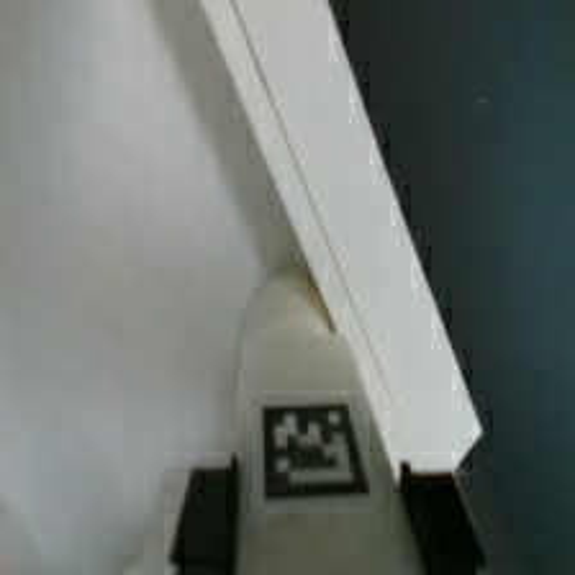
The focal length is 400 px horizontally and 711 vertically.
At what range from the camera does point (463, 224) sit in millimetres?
155

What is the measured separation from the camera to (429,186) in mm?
151

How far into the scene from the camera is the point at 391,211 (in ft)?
0.395

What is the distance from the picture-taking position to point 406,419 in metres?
0.133

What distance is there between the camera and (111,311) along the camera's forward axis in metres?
0.145

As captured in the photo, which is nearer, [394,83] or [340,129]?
[340,129]

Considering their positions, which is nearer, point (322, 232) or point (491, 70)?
point (322, 232)

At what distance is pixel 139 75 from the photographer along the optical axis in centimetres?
13.3

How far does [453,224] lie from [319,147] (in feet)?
0.218

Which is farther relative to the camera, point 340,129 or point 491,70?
point 491,70

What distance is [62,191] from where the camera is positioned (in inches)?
5.39

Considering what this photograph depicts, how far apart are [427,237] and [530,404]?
63 millimetres

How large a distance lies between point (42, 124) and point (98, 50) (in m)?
0.023

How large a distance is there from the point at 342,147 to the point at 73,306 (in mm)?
99

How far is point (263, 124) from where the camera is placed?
0.113 m

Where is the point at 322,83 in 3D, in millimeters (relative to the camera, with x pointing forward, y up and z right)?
(113, 31, 8)

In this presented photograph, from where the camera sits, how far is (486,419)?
16.9 centimetres

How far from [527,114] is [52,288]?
0.174 metres

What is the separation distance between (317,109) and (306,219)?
0.059 feet

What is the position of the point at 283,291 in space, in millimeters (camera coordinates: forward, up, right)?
(136, -2, -3)

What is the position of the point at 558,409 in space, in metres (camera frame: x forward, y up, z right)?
(0.172, -0.030, 0.113)
